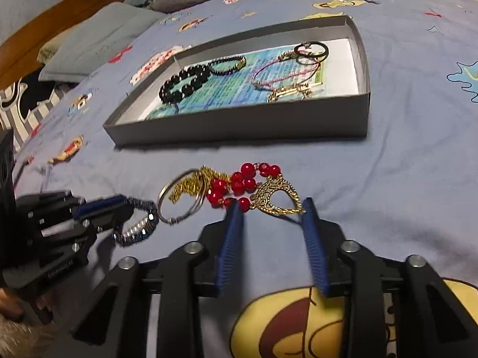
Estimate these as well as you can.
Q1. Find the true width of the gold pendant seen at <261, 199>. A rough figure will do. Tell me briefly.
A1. Maybe 3 cm.

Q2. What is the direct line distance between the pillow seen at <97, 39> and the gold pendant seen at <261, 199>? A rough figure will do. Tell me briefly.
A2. About 112 cm.

